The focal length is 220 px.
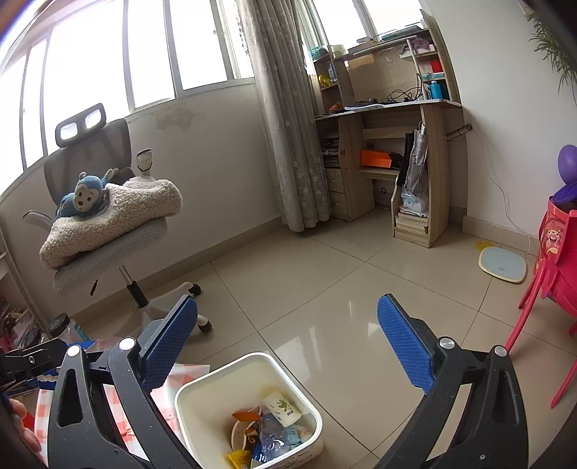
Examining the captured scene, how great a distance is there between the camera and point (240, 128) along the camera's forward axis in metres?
1.320

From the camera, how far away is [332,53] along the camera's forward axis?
1.183m

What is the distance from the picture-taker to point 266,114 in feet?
3.737

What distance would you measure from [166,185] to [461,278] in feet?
3.851

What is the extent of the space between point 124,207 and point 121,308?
99.6 centimetres

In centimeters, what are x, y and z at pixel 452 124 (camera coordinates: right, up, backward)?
(87.6, 59.7, -83.5)

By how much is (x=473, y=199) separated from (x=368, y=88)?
1025mm

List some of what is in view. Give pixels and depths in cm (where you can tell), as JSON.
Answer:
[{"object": "tiled floor", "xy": [325, 307], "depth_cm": 84.4}, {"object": "windows", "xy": [152, 65]}]

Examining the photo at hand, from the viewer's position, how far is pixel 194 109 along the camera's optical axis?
3.700ft

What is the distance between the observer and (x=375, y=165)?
130.2 cm

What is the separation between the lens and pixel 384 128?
1.206 m

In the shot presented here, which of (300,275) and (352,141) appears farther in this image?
(352,141)

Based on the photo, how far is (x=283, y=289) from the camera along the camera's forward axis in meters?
1.004

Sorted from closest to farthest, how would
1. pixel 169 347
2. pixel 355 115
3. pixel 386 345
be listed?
pixel 169 347
pixel 386 345
pixel 355 115

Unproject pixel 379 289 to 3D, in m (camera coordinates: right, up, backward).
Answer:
(0.374, -0.222, -0.847)

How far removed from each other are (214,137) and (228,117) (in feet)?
0.553

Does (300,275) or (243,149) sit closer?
(300,275)

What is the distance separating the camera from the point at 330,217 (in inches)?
63.43
